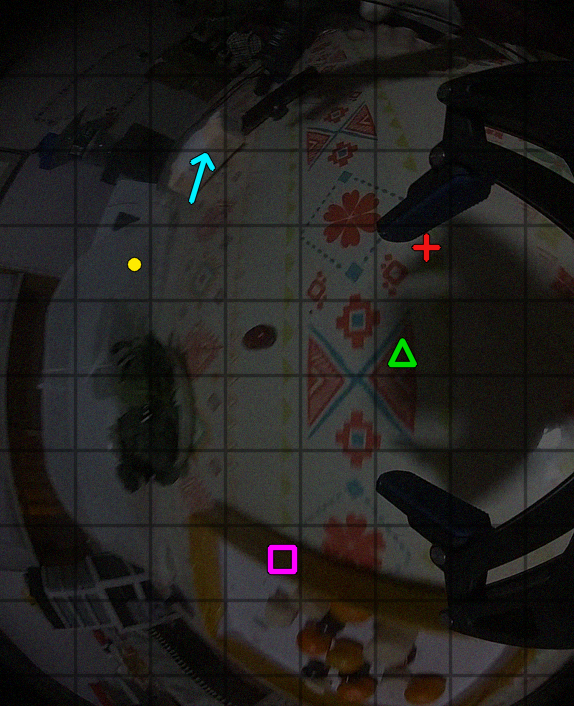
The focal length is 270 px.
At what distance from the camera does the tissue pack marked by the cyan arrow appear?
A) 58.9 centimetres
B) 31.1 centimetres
B) 31.1 centimetres
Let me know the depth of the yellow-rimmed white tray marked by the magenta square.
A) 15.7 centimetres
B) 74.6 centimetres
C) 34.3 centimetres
A) 15.7 centimetres
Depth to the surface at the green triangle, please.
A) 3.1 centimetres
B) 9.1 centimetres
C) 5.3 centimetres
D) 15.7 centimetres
D) 15.7 centimetres
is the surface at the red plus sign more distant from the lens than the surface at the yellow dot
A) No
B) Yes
A) No
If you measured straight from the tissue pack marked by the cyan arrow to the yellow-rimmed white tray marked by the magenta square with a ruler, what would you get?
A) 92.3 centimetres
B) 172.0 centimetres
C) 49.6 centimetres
C) 49.6 centimetres
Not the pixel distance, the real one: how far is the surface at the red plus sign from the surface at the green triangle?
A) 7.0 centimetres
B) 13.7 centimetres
A) 7.0 centimetres
